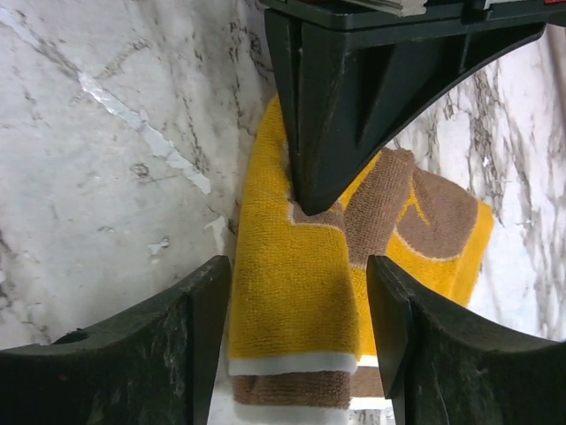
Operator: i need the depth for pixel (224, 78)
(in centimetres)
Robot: 17.1 centimetres
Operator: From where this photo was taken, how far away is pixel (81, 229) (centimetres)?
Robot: 14.3 centimetres
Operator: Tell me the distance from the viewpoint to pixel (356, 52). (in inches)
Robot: 4.9 inches
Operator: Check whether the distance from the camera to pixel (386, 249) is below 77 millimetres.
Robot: Nope
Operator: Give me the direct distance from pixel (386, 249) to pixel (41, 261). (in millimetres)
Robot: 144 millimetres
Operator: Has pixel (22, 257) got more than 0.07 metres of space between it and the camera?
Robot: Yep
